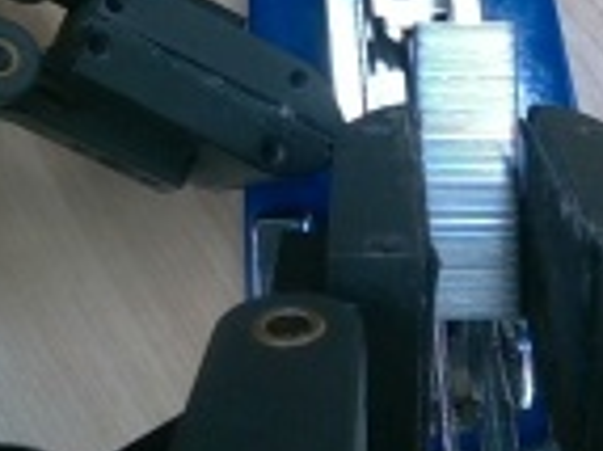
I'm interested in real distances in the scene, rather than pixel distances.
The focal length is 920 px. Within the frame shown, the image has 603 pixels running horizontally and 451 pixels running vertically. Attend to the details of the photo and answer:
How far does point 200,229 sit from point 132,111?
46 mm

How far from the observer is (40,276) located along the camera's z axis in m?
0.162

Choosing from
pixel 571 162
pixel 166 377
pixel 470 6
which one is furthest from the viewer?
pixel 166 377

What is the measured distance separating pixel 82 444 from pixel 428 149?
3.53 inches

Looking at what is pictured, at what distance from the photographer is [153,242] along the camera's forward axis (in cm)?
16.1

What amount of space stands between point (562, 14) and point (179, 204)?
0.077 meters

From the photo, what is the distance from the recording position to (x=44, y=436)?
0.157 metres

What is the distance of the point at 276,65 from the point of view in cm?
12.5

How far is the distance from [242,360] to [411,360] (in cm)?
1.5

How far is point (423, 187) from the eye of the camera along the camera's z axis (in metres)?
0.083

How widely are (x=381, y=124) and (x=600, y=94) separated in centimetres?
8.0

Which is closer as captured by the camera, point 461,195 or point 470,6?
point 461,195

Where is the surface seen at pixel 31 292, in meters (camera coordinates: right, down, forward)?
(-0.045, 0.011, 0.162)

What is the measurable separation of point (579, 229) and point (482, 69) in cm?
2.3

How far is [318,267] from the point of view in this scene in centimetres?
8.0

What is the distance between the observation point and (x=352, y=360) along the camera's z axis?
0.067 metres

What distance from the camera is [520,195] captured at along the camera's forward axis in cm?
9.2

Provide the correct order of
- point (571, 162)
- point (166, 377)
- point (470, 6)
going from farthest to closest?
point (166, 377) > point (470, 6) > point (571, 162)

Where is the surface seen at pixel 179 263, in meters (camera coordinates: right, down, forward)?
(-0.020, 0.006, 0.160)

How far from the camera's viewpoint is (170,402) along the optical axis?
0.155 meters

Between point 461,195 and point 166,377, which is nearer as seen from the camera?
point 461,195

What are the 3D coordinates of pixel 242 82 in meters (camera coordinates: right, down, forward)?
(-0.008, -0.019, 0.123)
